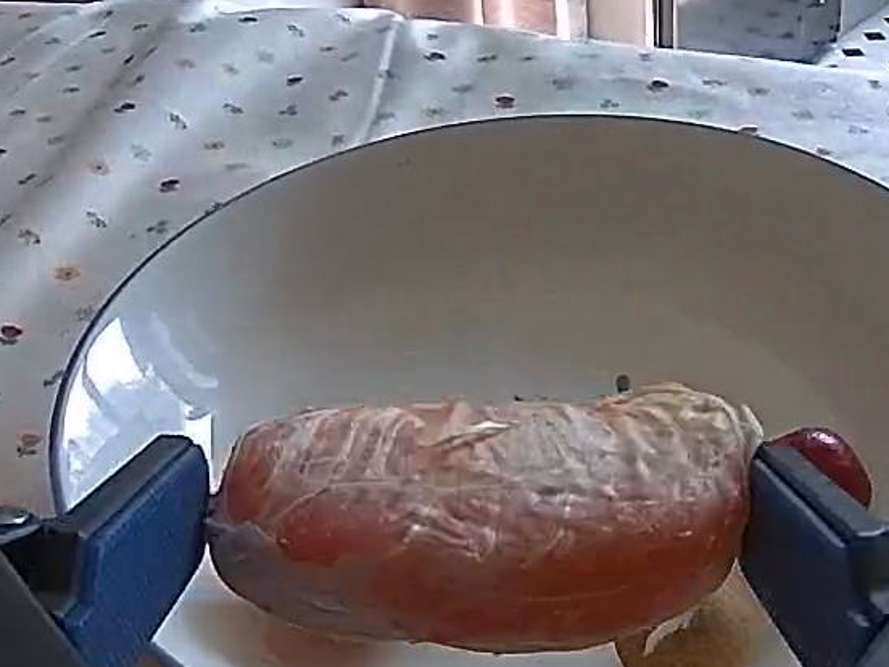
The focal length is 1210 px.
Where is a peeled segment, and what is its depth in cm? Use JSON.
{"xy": [517, 527], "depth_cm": 12.5}
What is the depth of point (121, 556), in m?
0.105
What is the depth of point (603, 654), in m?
0.213
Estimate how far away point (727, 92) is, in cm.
43.0
